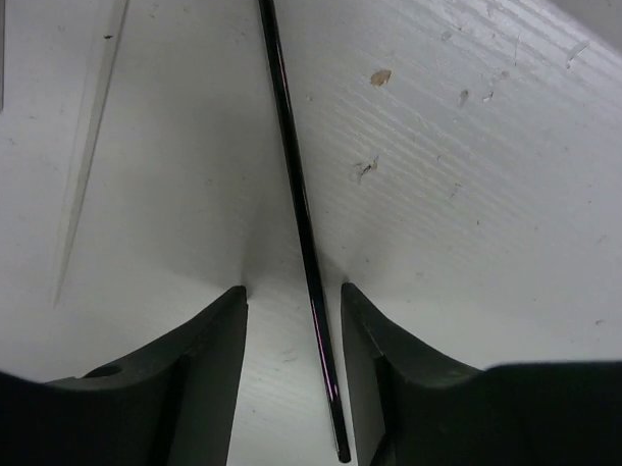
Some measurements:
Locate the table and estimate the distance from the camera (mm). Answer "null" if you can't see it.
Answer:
x=468, y=197, 129 millimeters
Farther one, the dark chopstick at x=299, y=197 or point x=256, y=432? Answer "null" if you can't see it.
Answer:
point x=256, y=432
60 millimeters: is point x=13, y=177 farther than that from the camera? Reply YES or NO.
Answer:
YES.
